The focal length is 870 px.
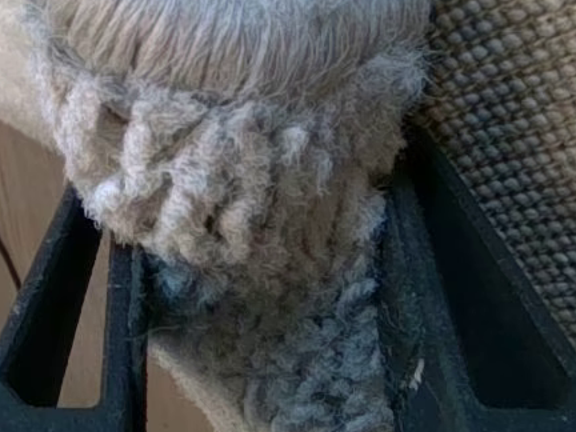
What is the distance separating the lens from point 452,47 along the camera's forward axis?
5.22 inches

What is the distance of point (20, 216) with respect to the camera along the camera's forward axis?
716mm

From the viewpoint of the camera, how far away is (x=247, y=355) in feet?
0.418

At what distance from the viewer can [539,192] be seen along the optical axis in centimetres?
13.9

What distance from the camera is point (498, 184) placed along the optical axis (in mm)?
141

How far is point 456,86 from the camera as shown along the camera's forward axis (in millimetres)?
135

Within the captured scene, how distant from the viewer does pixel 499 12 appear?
0.415 feet

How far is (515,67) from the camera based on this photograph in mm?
129

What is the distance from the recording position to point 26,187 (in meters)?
0.679
